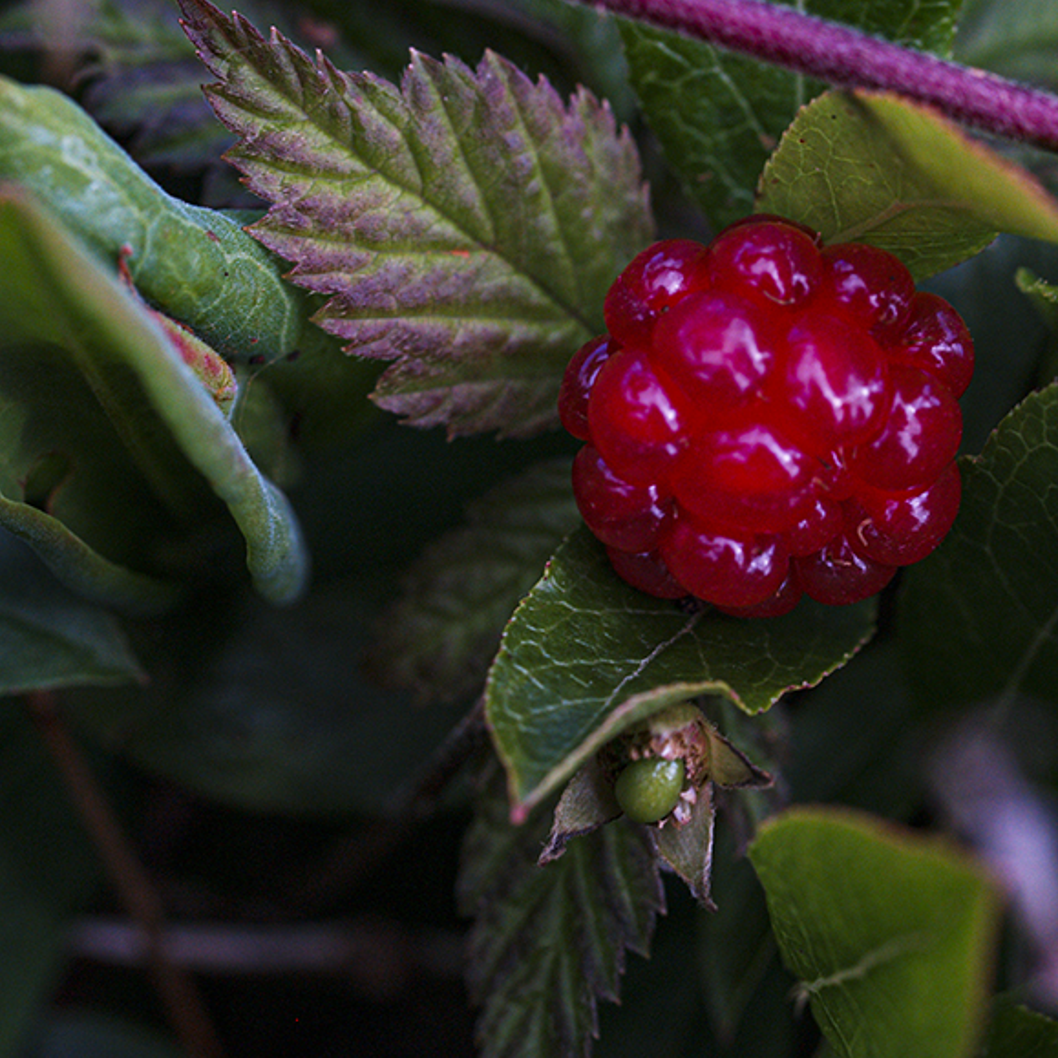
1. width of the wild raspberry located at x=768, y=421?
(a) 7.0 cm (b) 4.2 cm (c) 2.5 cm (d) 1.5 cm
d
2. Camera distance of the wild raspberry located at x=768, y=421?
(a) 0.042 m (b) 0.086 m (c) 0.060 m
c
